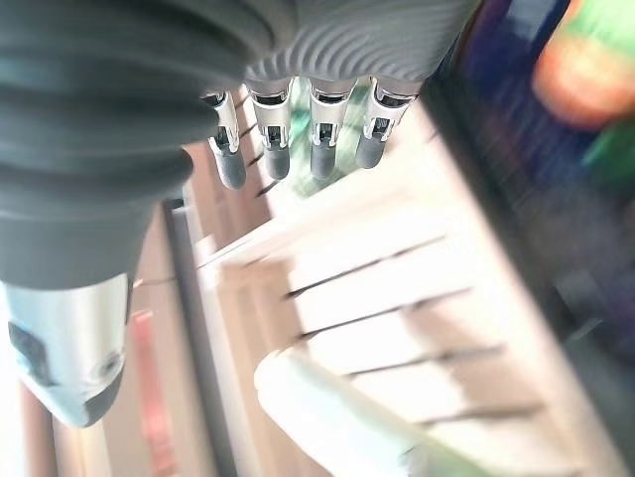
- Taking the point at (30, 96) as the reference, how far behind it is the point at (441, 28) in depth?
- 2.9 cm
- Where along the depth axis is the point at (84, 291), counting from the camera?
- 5.9 cm
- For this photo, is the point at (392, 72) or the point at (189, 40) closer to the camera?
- The point at (189, 40)
